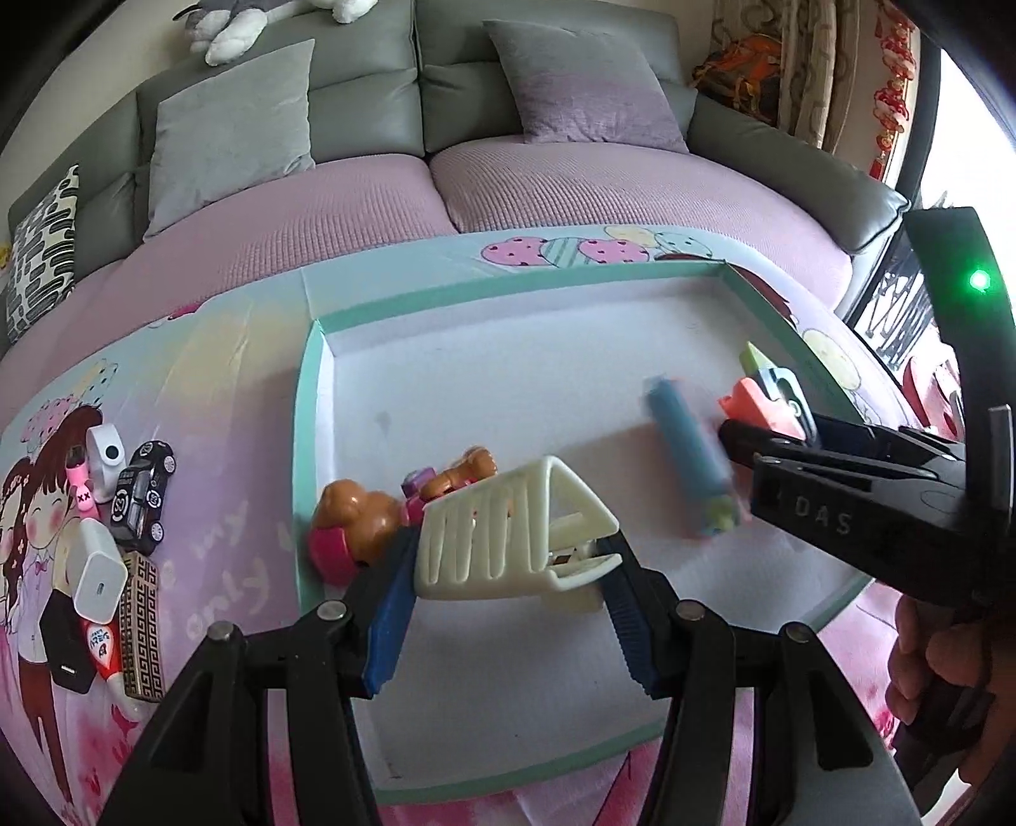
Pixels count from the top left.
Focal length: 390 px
<question>What's farther from the viewpoint: the cream slotted clip near column 501, row 541 or the cartoon-printed cloth near column 210, row 355?</question>
<answer>the cartoon-printed cloth</answer>
<question>The cream slotted clip near column 501, row 541 length, in mm?</question>
<answer>about 53 millimetres</answer>
<question>Depth estimate for the shallow tray near column 305, row 406, please. Answer in mm.</question>
<answer>about 167 millimetres</answer>
